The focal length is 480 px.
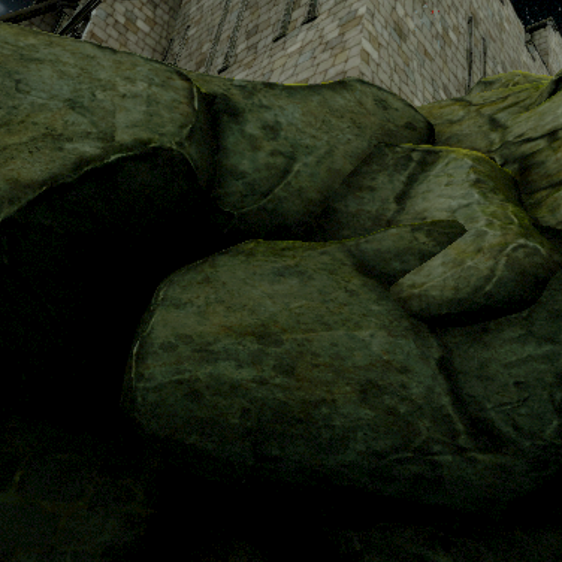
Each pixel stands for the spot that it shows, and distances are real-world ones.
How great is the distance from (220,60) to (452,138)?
10151 mm

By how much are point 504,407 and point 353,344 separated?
109cm

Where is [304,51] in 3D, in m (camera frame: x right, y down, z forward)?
(0.50, -5.03, 9.92)

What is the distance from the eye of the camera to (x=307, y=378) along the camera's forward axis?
344 centimetres

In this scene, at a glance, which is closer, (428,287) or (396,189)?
(428,287)

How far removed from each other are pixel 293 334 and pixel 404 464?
3.67 feet

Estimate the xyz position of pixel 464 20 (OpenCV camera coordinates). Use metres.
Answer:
(5.40, -7.69, 13.26)

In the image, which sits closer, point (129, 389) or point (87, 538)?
point (129, 389)

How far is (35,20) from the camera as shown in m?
17.4

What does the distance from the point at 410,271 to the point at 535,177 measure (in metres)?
1.57

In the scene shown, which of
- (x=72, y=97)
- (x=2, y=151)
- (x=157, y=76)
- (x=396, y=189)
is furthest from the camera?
(x=396, y=189)

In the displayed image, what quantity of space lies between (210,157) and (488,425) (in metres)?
2.95

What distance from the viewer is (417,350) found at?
3.59 m

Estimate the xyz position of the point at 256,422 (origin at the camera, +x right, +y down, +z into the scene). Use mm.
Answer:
(-169, 933, 3383)

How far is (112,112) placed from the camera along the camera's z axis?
11.7 ft

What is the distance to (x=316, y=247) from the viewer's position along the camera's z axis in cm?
407

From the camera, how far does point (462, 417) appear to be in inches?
137

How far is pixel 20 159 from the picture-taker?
3304 mm

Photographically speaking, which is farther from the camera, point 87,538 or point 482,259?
point 87,538

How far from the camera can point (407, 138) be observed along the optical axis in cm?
482

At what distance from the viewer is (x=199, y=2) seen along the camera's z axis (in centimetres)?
1621

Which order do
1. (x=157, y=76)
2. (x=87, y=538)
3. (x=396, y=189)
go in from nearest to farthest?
(x=157, y=76)
(x=396, y=189)
(x=87, y=538)

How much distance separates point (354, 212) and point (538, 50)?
21941 mm
